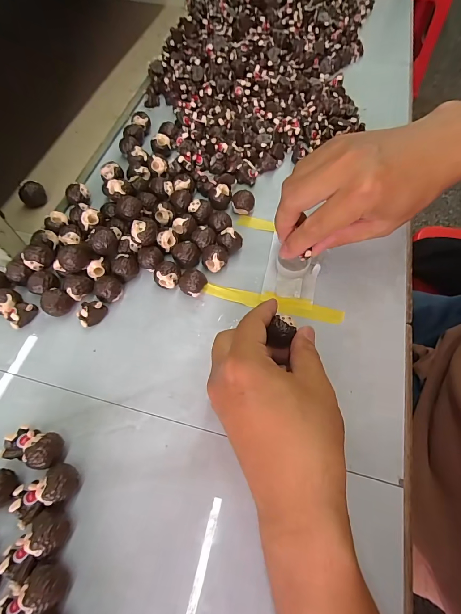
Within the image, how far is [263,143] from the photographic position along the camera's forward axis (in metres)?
0.375

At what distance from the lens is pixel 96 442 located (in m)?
0.245

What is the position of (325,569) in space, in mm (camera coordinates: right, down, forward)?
(44, 122, 147)

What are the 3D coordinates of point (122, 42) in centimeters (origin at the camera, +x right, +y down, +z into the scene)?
(-22.3, -54.8, 65.2)

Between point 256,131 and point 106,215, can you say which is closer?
point 106,215

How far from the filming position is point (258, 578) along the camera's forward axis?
0.205 metres

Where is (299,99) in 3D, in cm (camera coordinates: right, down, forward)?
(9.1, -27.2, 41.3)

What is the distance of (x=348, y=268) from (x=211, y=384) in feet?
0.633

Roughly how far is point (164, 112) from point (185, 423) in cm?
41.6

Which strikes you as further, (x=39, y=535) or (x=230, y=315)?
(x=230, y=315)

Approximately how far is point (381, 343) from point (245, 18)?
0.506 m

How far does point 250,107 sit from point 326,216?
26.0 cm

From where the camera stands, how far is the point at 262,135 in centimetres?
38.1

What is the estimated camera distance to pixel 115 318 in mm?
293

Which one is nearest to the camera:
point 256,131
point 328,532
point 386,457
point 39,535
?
point 328,532

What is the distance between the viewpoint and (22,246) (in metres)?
0.302

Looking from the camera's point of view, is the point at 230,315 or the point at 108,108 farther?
the point at 108,108

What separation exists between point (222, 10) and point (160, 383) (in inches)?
22.37

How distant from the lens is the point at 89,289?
29.1cm

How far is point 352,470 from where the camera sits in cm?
23.8

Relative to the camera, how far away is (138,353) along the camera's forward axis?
0.910ft

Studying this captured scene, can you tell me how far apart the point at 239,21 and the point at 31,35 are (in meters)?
0.449

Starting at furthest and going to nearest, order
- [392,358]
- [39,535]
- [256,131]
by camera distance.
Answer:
[256,131]
[392,358]
[39,535]
